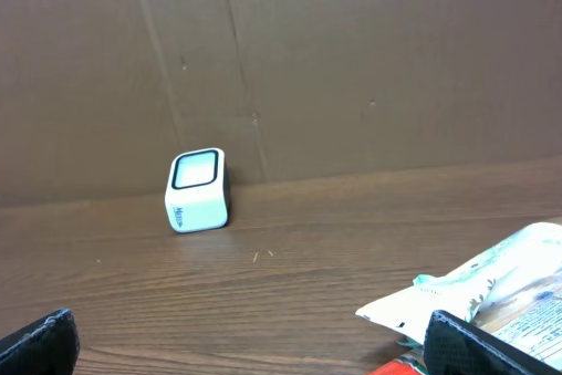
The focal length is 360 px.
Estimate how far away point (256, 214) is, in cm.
55.2
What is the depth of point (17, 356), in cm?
7.1
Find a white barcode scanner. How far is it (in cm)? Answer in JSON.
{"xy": [197, 199], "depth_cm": 51.8}
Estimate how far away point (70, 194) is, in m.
0.807
